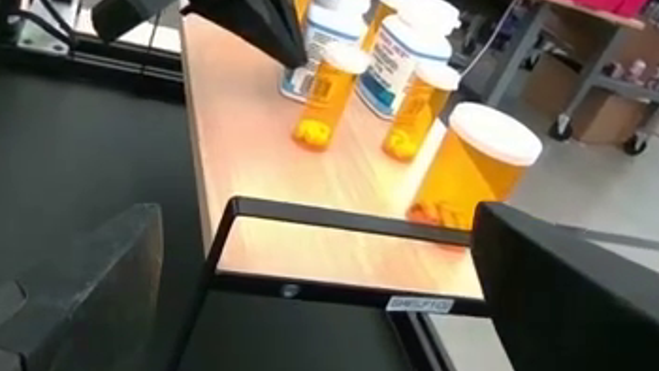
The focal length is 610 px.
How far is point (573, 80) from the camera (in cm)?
330.1
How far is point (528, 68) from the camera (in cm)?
358.5
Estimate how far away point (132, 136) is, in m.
0.575
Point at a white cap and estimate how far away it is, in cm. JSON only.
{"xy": [486, 127], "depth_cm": 30.4}
